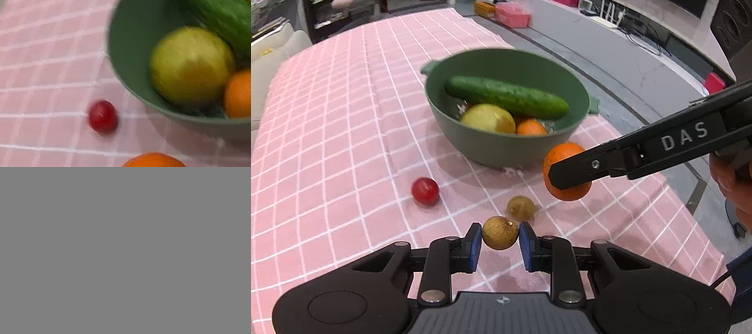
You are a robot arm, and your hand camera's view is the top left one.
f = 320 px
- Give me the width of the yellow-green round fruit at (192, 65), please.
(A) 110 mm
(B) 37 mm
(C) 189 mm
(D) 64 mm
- D
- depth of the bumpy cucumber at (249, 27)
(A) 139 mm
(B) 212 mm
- B
